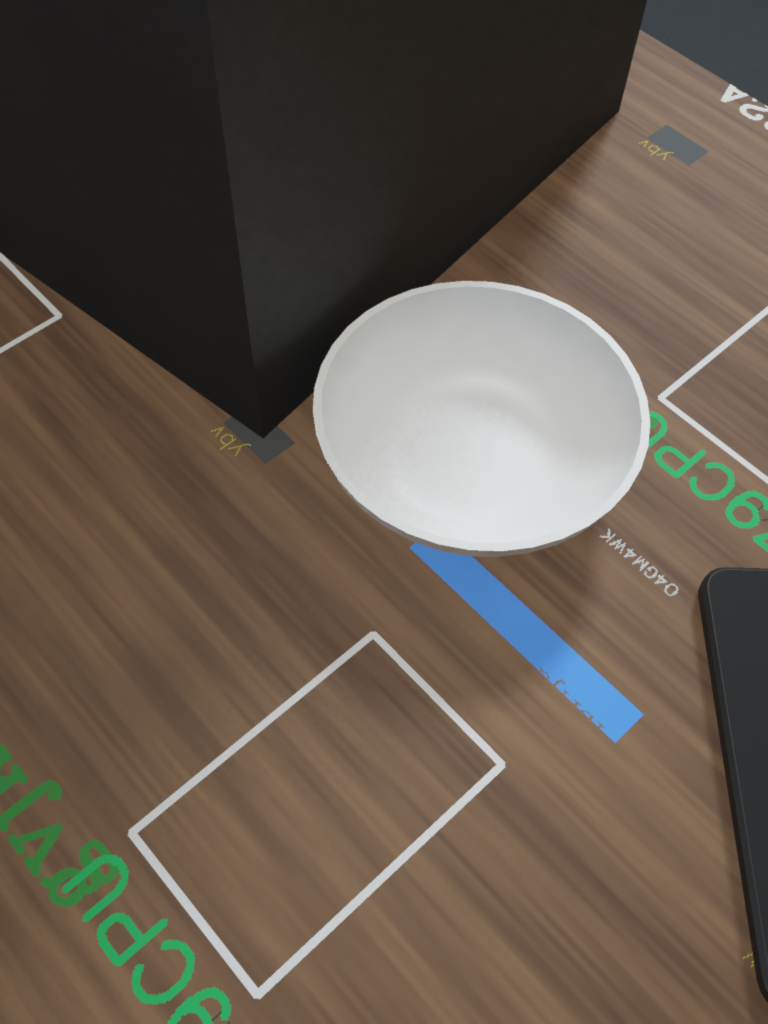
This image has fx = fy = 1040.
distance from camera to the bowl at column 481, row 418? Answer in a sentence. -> The camera is 40.9 cm from the bowl at column 481, row 418.
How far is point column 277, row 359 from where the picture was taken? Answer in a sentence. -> Point column 277, row 359 sits about 38.0 cm away.
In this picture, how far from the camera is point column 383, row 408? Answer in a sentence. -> I'd estimate 40.7 cm.
